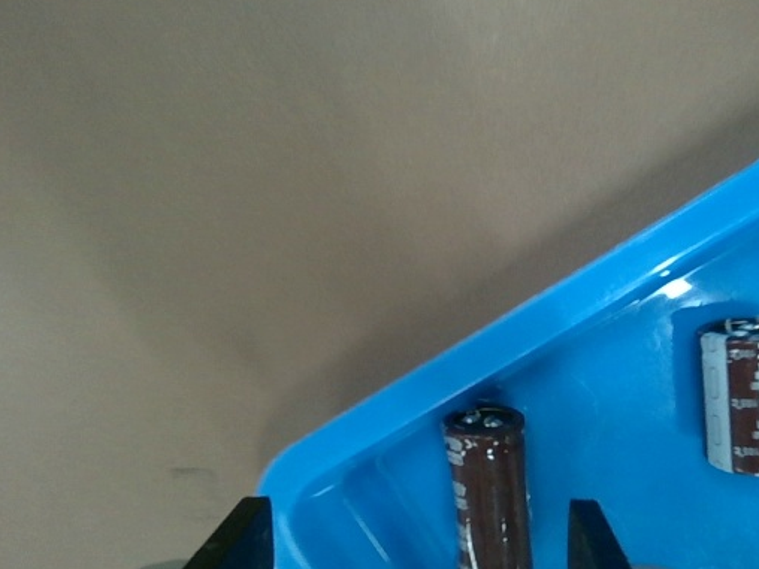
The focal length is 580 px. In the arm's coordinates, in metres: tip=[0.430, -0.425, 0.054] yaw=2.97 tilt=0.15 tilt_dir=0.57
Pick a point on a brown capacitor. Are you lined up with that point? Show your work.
Brown capacitor: at (489, 498)
Spot straight below the gripper: (447, 447)
Error right in the picture ≈ 0.017 m
Error up in the picture ≈ -0.005 m
Picture right, in the arm's axes = (cos(yaw), sin(yaw)) = (cos(2.97), sin(2.97)) = (-0.985, 0.171)
Picture up, in the arm's axes = (-sin(yaw), cos(yaw)) = (-0.171, -0.985)
Move = error right × picture right + error up × picture up = 0.017 × (-0.985, 0.171) + (-0.005) × (-0.171, -0.985) = (-0.016, 0.008) m
Goal = tip + move = (0.430, -0.425) + (-0.016, 0.008) = (0.414, -0.417) m
Distance to move = √((-0.016)² + 0.008²) = 0.018 m
Lined up (within 0.02 m)? 0.018 < 0.02, so yes
